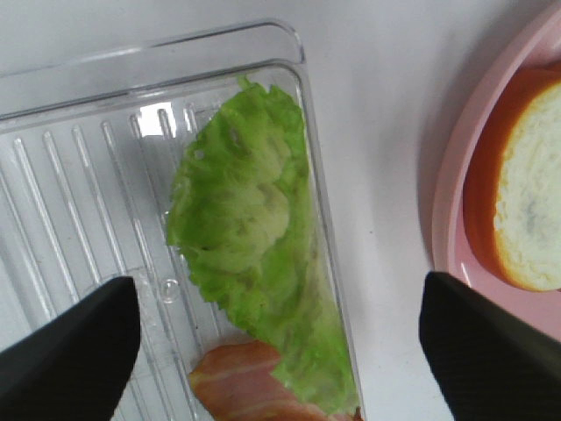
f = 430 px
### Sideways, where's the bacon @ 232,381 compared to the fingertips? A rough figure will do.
Left 2cm.

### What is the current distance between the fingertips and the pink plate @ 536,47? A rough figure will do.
14cm.

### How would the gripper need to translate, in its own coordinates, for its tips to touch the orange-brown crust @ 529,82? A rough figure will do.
Right 10cm, then up 5cm, then forward 7cm.

